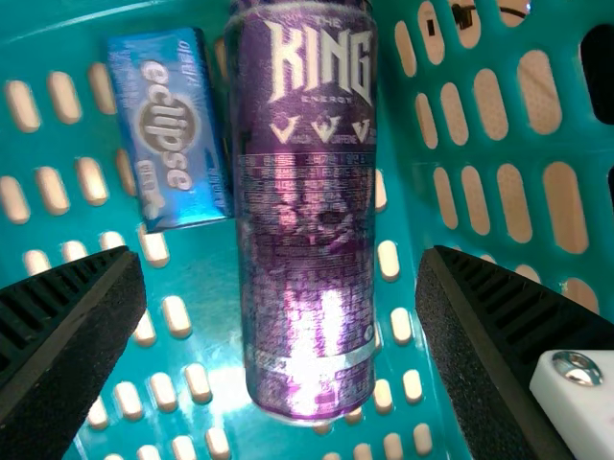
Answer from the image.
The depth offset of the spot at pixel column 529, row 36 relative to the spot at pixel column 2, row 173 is -6.6 centimetres.
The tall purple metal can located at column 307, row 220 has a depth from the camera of 12.0 centimetres.
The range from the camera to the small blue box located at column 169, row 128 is 14.5 centimetres.
